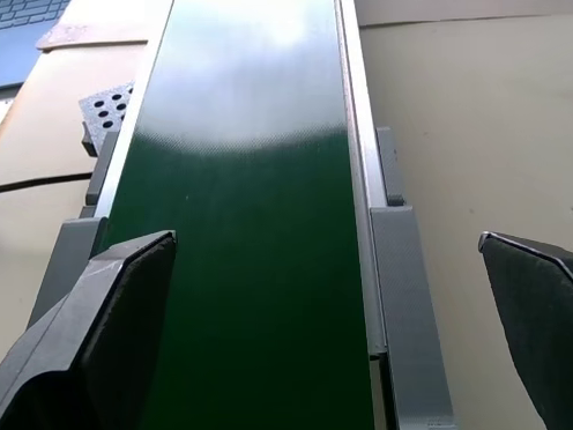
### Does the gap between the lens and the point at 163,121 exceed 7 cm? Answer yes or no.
yes

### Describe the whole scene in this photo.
A dark green conveyor belt with metal side rails runs away from the camera across a pale tan surface, with a bright reflection on its far part. Dark gripper fingers show at the left and right edges. A grey piece with round holes and a dark cable lie to the left, and part of a laptop-like keyboard is in the top left corner.

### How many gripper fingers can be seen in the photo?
Two gripper fingers can be seen.

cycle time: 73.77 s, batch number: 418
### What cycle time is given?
73.77 s

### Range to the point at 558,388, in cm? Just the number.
7.3

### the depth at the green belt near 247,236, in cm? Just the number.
13.7

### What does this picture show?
It shows a wrist or gripper camera's view of an empty green conveyor belt between two dark gripper fingers.

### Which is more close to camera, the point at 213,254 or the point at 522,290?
point at 522,290

